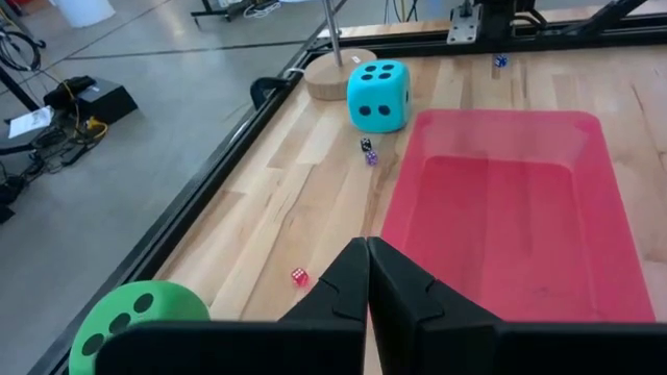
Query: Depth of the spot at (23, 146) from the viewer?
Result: Its depth is about 2.76 meters.
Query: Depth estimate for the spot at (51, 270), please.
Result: I'd estimate 1.79 meters.
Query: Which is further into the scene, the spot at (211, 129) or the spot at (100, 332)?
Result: The spot at (211, 129) is further away.
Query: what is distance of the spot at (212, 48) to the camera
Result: About 3.68 meters.
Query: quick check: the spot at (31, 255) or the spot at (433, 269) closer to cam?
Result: The spot at (433, 269) is nearer the lens.
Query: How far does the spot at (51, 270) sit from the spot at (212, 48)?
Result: ~2.75 meters
